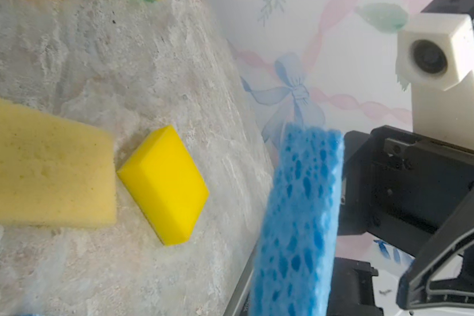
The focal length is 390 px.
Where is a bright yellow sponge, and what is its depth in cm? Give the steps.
Pixel: (162, 178)
Edge pixels: (141, 144), (194, 225)
Apparent size = sqrt((194 - 141)^2 + (225 - 144)^2) = 97 px
Real size ≈ 8.7 cm
Distance from the camera = focal length * real size / apparent size = 390 * 8.7 / 97 = 35.0 cm
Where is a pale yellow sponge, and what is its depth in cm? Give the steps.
Pixel: (16, 166)
Edge pixels: (17, 224), (20, 105)
Apparent size = sqrt((20 - 17)^2 + (224 - 105)^2) = 119 px
Real size ≈ 6.8 cm
Distance from the camera = focal length * real size / apparent size = 390 * 6.8 / 119 = 22.3 cm
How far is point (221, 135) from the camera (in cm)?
53.8
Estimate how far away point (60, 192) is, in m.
0.254
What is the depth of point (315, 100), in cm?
71.4
